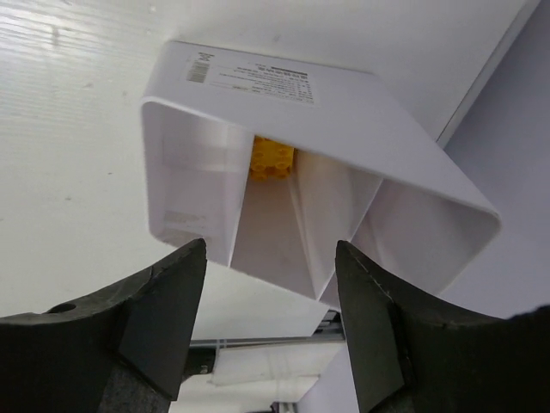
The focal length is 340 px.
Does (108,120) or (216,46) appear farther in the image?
(108,120)

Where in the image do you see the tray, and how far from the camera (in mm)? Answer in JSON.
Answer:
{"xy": [258, 90], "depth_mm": 165}

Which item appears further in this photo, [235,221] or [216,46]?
[216,46]

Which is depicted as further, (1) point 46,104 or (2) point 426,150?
(1) point 46,104

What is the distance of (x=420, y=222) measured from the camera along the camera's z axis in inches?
7.08

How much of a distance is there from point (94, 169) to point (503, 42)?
0.30 metres

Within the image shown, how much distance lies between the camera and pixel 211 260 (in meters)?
0.20

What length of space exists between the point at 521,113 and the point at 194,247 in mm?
255

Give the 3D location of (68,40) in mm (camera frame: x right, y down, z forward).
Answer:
(-117, -90, 183)

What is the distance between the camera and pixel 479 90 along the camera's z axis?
0.26 metres

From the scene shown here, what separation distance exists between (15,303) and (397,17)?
42.6cm

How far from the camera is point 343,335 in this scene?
1.699 ft

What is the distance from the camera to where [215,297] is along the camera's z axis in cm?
38.8

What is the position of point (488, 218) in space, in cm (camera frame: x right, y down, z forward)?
(8.5, 0.6, 13.8)

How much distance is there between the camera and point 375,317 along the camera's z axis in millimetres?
84

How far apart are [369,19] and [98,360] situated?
8.43 inches

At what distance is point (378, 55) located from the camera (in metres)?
0.22

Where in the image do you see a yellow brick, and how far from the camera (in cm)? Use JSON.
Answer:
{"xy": [271, 159], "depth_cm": 23.2}

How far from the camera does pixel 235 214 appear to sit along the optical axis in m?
0.17
